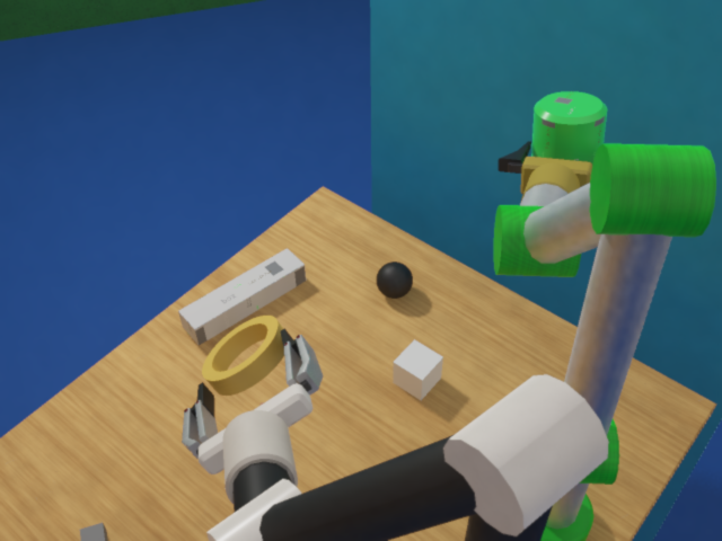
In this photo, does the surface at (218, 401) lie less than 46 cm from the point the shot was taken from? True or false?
False
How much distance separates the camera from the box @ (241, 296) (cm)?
121.5 cm
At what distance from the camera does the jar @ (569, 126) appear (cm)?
93.7 cm
